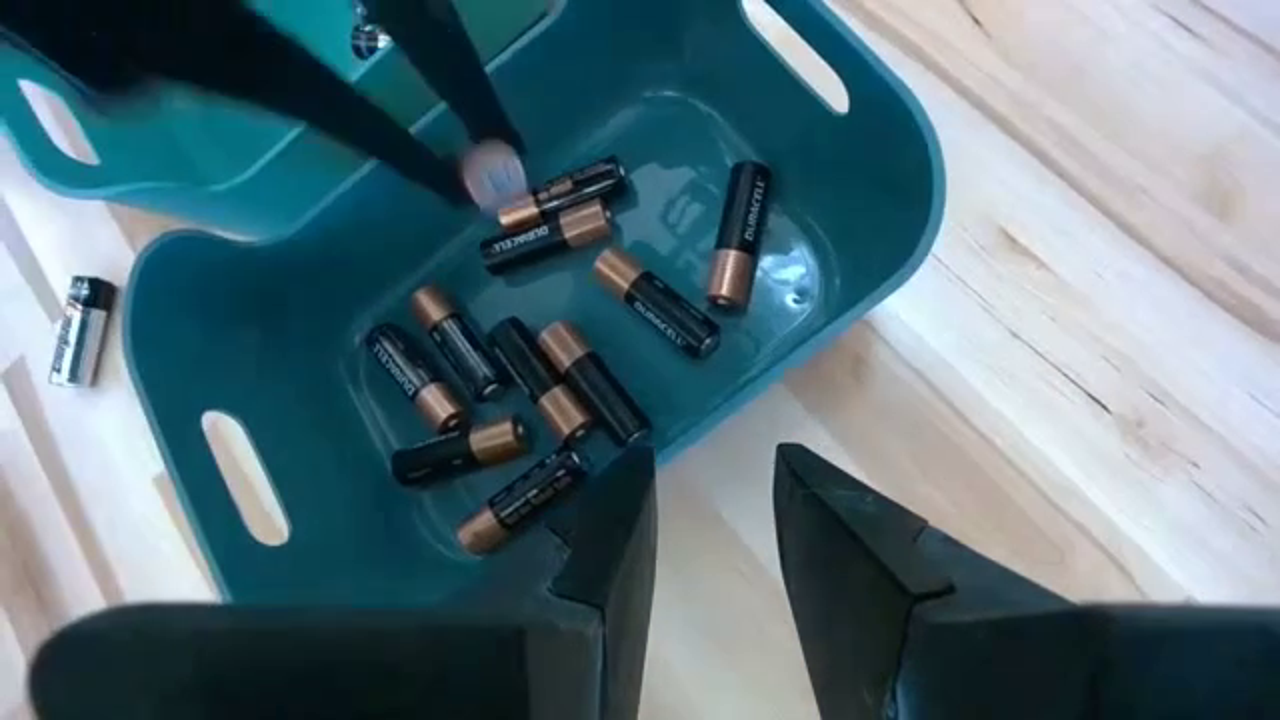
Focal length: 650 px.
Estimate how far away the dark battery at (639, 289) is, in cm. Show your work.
True size ≈ 5.1 cm
Edges: (599, 257), (714, 349)
Apparent size = √((714 − 599)² + (349 − 257)²) = 147 px
Distance from the camera = focal length × true size / apparent size = 650 × 5.1 / 147 = 22.6 cm
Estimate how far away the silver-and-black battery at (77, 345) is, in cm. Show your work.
True size ≈ 4.7 cm
Edges: (68, 384), (94, 279)
Apparent size = √((94 − 68)² + (384 − 279)²) = 108 px
Distance from the camera = focal length × true size / apparent size = 650 × 4.7 / 108 = 28.3 cm
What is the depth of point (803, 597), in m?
0.089
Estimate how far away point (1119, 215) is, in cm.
20.4
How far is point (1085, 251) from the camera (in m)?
0.204
